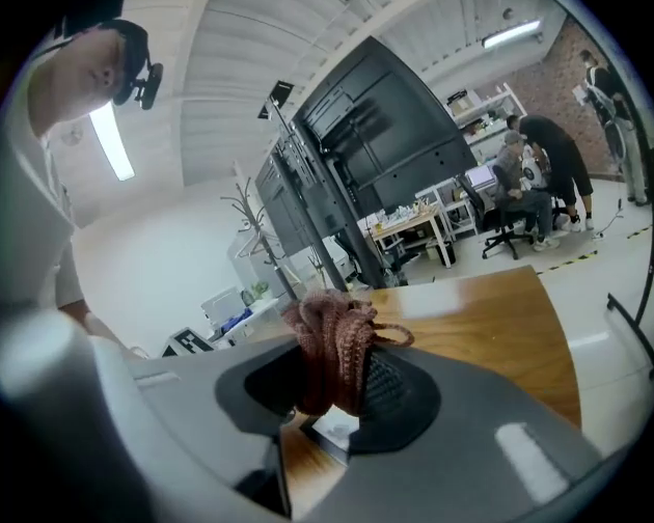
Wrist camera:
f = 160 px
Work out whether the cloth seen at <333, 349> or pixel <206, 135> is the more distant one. pixel <206, 135>
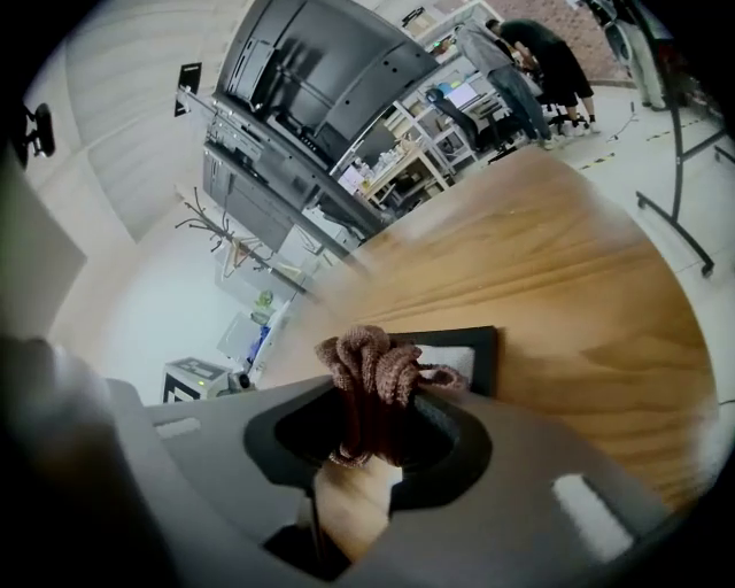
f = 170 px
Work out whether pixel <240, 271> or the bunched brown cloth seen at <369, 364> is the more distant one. pixel <240, 271>
